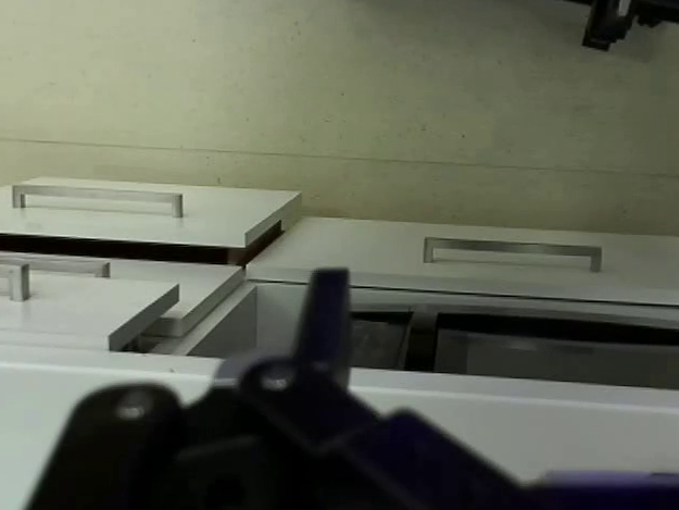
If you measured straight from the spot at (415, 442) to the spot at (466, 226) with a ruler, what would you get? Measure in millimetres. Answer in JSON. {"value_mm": 1364}
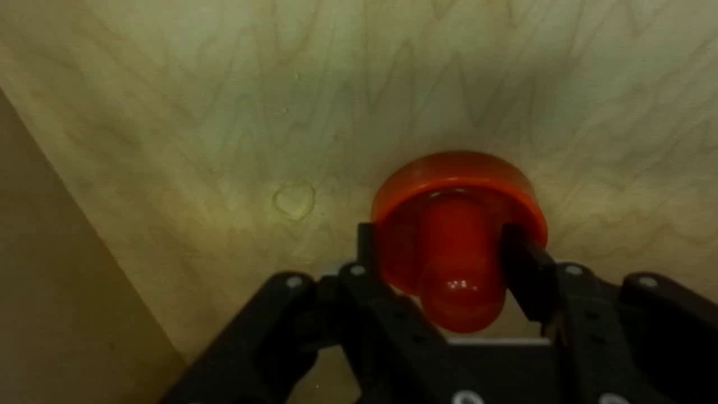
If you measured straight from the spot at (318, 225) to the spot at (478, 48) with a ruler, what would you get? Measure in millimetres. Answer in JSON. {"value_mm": 108}
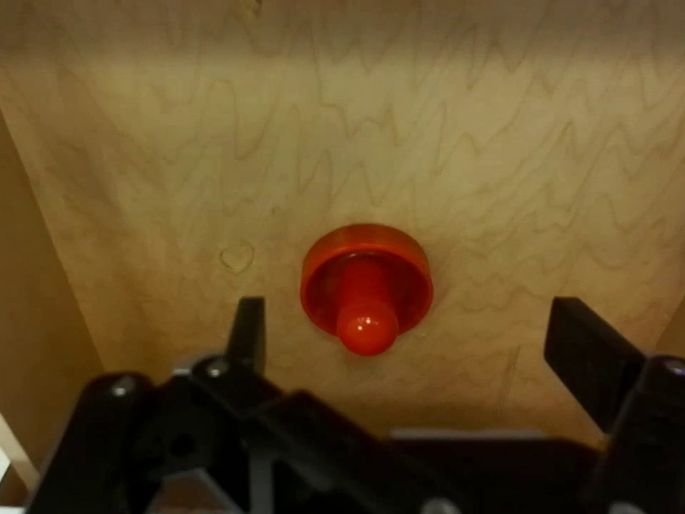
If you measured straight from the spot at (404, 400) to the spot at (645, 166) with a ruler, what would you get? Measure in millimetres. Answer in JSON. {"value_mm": 217}
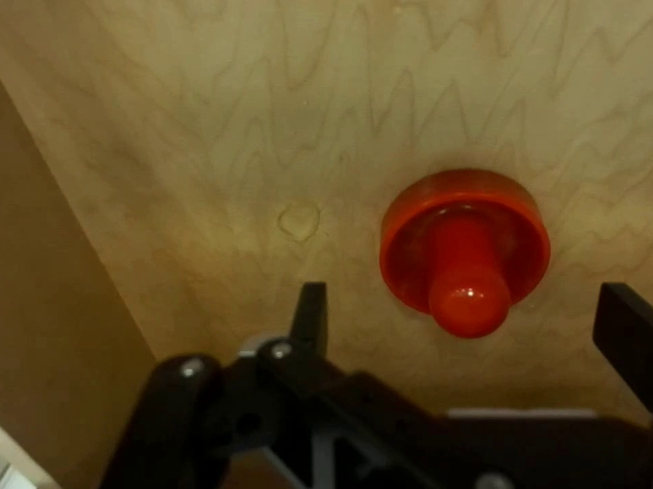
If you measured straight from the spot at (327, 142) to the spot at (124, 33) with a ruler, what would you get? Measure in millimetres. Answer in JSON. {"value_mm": 85}
